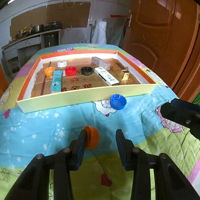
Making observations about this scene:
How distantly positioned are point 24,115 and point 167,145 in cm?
26.8

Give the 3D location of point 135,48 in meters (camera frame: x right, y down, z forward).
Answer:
(0.353, -0.531, 0.806)

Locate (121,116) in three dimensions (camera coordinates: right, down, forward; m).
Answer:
(0.037, 0.028, 0.160)

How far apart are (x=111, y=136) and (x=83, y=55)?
0.30 m

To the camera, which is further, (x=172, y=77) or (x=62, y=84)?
(x=172, y=77)

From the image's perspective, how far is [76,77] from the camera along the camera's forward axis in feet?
0.73

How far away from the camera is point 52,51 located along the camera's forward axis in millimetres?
413

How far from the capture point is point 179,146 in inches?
4.76

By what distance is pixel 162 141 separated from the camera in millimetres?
130

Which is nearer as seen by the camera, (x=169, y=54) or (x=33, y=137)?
(x=33, y=137)

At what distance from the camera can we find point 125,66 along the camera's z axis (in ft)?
1.00

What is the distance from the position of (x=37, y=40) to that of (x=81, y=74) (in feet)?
5.25

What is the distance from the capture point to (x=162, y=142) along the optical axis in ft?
0.42

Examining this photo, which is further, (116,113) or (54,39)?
(54,39)

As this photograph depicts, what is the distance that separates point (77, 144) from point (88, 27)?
7.283ft

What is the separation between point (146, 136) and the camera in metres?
0.14

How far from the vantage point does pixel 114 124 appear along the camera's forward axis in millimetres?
148
